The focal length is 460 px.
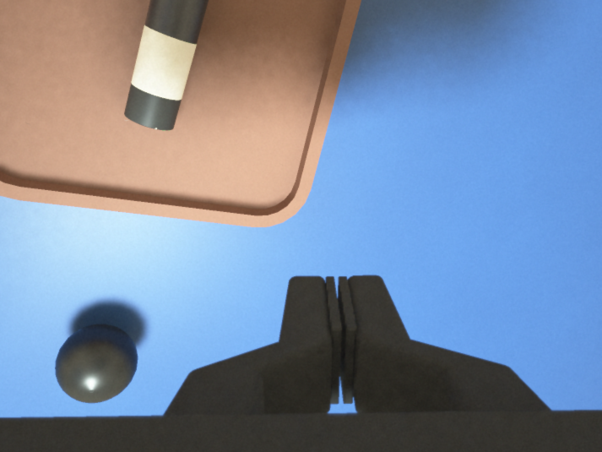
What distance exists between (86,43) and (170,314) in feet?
0.480

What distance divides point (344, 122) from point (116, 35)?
4.38 inches

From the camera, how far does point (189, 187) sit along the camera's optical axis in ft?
0.754

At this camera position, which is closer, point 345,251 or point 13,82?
point 13,82

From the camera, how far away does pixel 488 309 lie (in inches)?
12.69

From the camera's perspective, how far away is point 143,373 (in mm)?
280

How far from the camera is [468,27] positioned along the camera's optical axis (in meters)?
0.228

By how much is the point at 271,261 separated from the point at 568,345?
0.256m

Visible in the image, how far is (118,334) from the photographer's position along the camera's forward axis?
0.241 metres

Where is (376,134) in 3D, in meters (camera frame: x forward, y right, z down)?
(0.243, 0.039, -0.048)

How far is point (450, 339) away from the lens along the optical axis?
327 mm

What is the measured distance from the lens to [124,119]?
0.684 ft

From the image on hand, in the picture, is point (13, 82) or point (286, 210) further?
point (286, 210)

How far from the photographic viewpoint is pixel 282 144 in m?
0.231

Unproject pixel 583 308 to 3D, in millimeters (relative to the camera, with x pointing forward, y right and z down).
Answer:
(345, 211, 62)

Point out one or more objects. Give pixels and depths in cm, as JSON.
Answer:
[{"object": "ball", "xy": [96, 363], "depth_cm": 22.6}, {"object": "battery", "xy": [165, 60], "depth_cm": 18.2}]

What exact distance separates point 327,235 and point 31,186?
0.148m

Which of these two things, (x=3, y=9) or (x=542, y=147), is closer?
(x=3, y=9)
